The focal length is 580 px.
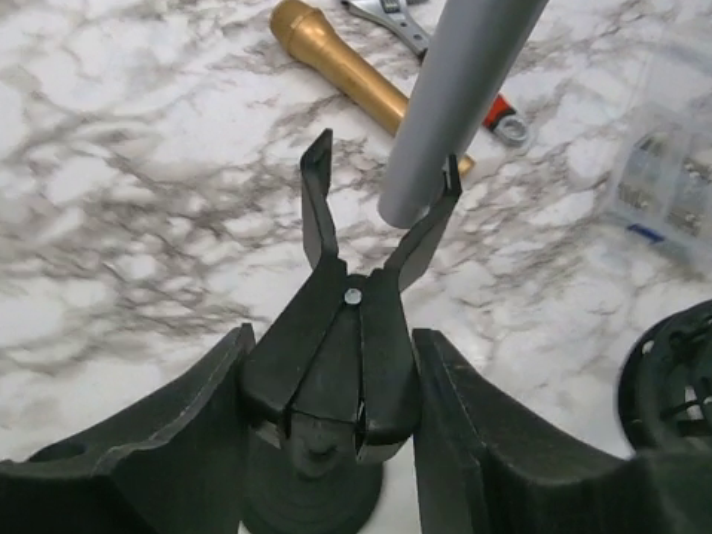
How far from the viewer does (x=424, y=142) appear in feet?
0.805

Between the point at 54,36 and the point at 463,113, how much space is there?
0.474 m

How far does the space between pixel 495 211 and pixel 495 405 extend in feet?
1.457

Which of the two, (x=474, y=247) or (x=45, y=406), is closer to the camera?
(x=45, y=406)

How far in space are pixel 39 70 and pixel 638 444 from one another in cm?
55.2

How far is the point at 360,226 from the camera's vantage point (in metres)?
0.495

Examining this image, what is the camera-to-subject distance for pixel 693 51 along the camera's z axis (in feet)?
2.095

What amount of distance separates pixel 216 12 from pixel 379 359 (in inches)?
21.56

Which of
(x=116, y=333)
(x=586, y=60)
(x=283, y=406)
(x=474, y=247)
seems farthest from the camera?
(x=586, y=60)

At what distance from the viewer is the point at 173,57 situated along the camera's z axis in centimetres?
54.7

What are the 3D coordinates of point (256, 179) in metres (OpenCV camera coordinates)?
(-0.085, -0.075, 0.503)

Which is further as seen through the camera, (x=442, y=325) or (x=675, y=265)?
(x=675, y=265)

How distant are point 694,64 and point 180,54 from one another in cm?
54.4

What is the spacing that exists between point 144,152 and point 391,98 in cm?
21.9

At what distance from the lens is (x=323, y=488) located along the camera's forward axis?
0.395 metres

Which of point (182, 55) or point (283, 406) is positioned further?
point (182, 55)

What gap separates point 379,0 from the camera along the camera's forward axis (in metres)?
0.592

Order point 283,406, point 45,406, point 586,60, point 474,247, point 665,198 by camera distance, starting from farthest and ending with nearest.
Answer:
point 586,60 → point 665,198 → point 474,247 → point 45,406 → point 283,406

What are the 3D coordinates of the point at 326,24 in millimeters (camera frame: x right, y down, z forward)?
(-27, -223, 537)

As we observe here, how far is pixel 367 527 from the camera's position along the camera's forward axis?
1.289 feet

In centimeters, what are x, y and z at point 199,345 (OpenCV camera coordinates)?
(-11.7, 5.9, 43.7)

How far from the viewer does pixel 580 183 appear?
54.3 cm

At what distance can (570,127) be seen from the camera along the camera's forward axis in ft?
1.869
